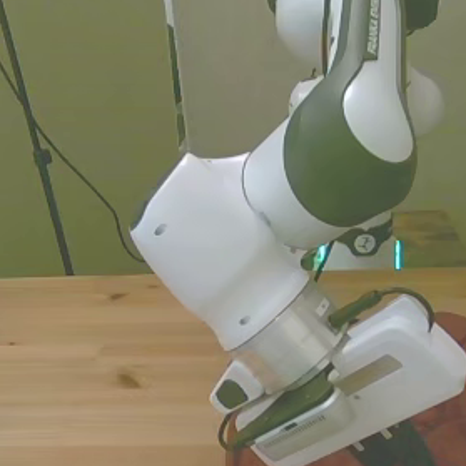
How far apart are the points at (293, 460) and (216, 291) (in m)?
0.18
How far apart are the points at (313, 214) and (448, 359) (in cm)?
14.1
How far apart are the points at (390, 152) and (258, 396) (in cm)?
20.7
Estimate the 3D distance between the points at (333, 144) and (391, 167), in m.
0.04
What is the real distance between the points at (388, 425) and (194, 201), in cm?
22.6
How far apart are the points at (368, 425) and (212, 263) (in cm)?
17.6
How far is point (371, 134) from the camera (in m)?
0.44
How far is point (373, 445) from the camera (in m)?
0.54
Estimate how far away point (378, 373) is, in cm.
48.5
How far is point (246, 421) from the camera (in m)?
0.55
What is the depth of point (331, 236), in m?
0.51
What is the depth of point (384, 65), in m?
0.50
